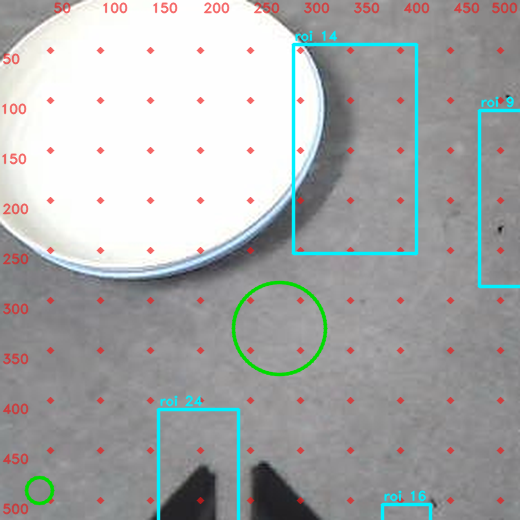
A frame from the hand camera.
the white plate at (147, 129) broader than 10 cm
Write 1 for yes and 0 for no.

1

